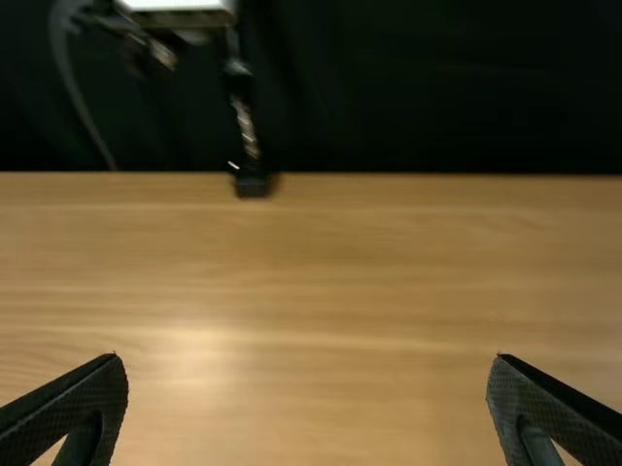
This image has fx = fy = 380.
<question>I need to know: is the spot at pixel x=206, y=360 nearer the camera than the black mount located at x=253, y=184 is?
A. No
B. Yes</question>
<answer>B</answer>
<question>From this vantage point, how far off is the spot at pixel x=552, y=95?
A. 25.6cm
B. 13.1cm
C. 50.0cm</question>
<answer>C</answer>
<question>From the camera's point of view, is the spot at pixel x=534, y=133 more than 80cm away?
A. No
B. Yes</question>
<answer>A</answer>
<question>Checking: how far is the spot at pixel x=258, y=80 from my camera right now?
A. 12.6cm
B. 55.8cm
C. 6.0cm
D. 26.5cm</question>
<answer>B</answer>
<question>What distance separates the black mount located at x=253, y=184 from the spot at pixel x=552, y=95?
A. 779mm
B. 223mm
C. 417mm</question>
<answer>C</answer>
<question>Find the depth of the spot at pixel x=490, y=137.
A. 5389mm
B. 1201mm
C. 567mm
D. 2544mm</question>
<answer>C</answer>
